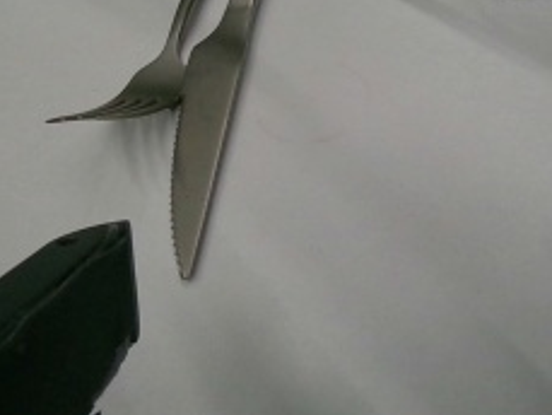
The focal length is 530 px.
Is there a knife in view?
yes
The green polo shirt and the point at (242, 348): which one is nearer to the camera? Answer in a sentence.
I can't spot any green polo shirt.
